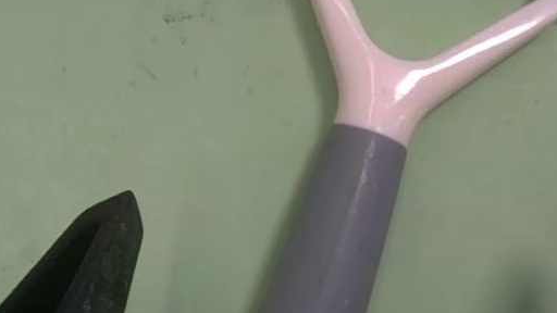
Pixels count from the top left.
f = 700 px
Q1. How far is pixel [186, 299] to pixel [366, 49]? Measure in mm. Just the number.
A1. 70

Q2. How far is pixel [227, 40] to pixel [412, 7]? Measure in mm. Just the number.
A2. 43

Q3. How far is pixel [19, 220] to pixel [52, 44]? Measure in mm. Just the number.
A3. 41

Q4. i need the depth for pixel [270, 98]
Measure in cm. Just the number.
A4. 16.7

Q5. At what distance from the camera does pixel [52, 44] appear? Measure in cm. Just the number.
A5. 17.2

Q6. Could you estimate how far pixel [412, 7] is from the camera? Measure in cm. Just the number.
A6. 16.5

